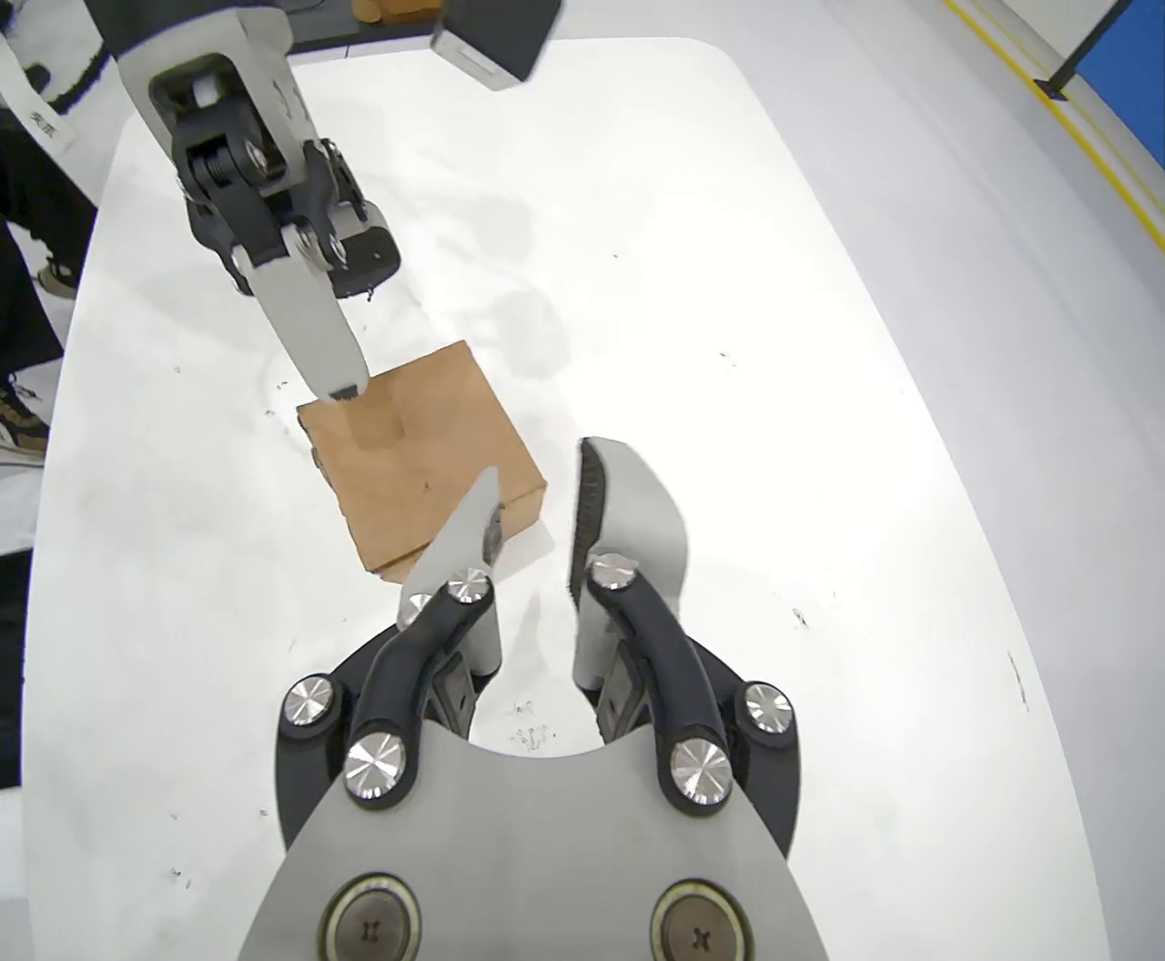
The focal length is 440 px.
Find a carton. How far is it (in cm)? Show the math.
Location: (426, 463)
Edges: (338, 500), (512, 425)
Apparent span = √((512 − 338)² + (500 − 425)²) = 189 px
Real span ≈ 7.7 cm
Depth = focal length × real span ÷ apparent span = 440 × 7.7 ÷ 189 = 17.9 cm
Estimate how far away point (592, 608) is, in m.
0.089
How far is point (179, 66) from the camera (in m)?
0.112
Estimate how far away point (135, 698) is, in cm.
22.5
